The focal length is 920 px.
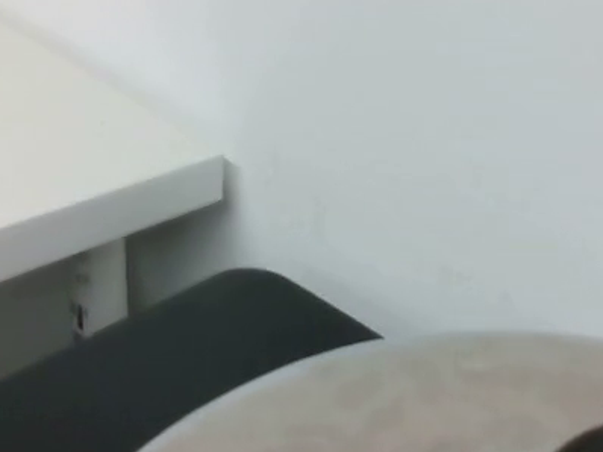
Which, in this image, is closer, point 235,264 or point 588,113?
point 588,113

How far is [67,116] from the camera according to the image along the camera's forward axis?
2.110ft

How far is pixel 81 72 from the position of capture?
704 millimetres

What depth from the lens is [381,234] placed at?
0.520 meters

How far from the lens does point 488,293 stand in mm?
479

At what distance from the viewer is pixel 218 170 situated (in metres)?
0.616

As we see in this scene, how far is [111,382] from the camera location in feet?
1.462

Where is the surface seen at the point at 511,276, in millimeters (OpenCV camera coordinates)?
(106, 26, 465)

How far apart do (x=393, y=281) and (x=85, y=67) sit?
0.315m

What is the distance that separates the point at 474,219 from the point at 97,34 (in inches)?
13.22

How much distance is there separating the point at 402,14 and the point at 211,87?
0.175 meters

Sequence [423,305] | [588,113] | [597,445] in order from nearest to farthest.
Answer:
[597,445] < [588,113] < [423,305]

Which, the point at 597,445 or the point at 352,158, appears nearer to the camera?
the point at 597,445

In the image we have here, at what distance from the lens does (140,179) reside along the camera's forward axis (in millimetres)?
574

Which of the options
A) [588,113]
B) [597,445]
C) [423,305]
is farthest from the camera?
[423,305]

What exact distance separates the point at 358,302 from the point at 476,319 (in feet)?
0.284

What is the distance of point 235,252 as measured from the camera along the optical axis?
0.632 metres

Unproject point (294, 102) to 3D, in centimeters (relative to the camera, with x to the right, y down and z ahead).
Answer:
(-0.4, -7.2, 53.8)

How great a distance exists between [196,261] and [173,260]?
0.098ft

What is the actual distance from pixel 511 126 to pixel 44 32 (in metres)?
0.428

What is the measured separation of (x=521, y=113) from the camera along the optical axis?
423 millimetres

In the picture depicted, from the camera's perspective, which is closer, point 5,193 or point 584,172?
point 584,172

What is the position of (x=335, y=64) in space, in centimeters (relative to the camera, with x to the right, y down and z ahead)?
(1.8, -8.7, 50.1)
